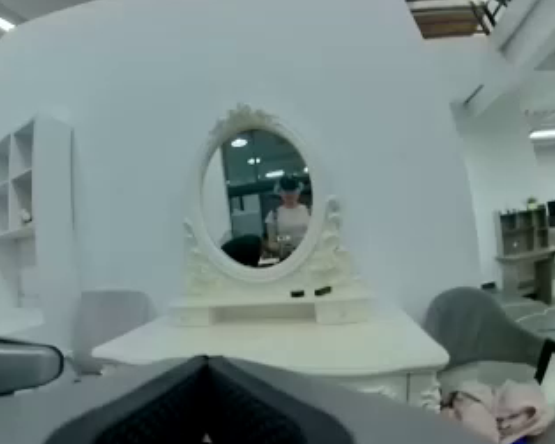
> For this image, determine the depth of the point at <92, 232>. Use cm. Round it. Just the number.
117
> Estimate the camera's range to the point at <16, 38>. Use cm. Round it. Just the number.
148
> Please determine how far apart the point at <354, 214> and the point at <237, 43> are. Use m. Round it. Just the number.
0.92
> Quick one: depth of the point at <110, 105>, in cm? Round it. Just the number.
120
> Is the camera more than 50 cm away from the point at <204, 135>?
yes
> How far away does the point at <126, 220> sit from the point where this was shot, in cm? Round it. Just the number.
114
